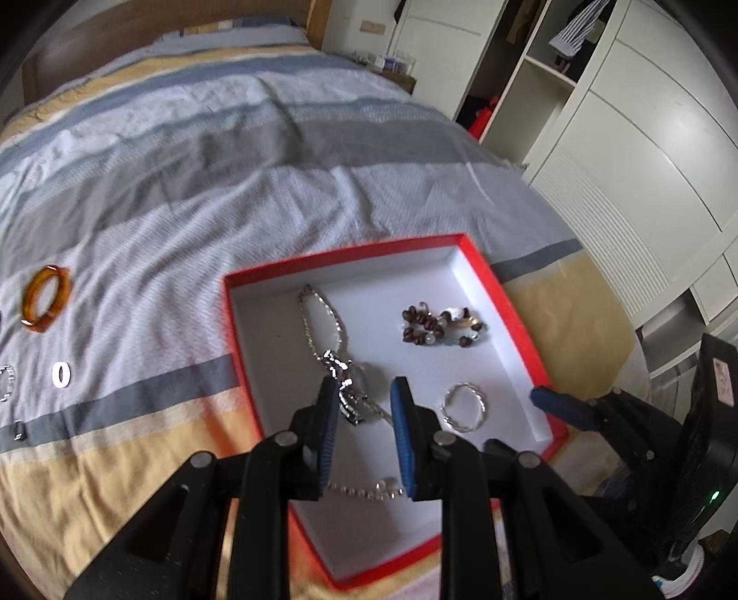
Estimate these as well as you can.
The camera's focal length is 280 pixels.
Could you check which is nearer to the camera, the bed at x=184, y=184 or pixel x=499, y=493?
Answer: Pixel x=499, y=493.
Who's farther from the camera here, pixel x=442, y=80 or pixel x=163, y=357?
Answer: Pixel x=442, y=80.
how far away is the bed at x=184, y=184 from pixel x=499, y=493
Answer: 0.350 m.
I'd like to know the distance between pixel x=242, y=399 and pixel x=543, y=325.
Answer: 0.281 m.
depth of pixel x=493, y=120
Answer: 1.039 m.
